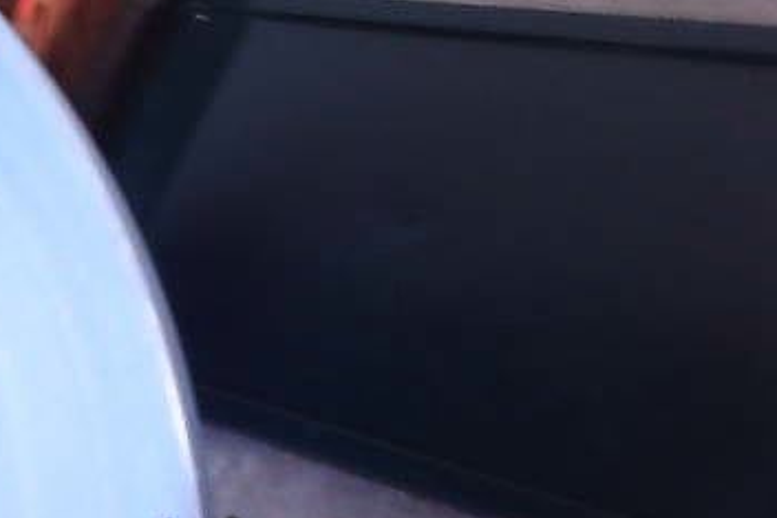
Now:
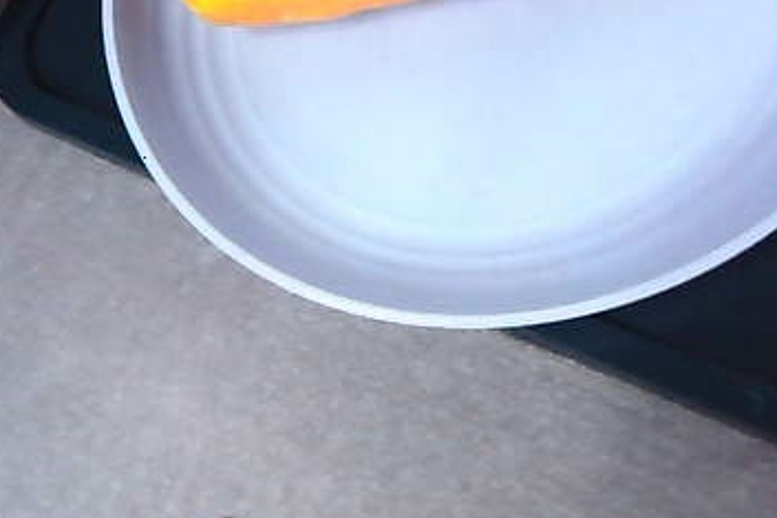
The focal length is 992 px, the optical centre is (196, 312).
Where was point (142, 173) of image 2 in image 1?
hidden
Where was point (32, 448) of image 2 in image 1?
out of view
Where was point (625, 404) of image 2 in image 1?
out of view
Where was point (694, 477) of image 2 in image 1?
out of view
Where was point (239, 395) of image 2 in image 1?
out of view
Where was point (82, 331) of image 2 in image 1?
out of view
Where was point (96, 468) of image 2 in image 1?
out of view
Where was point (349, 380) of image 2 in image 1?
out of view
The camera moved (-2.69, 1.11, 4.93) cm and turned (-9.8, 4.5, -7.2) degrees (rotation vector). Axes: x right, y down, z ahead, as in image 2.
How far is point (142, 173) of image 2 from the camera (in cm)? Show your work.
In image 1: hidden, so can't triangulate
Depth by eye: about 29.6 cm
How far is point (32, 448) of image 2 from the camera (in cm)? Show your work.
In image 1: out of view, so can't triangulate
Depth by eye: about 28.8 cm
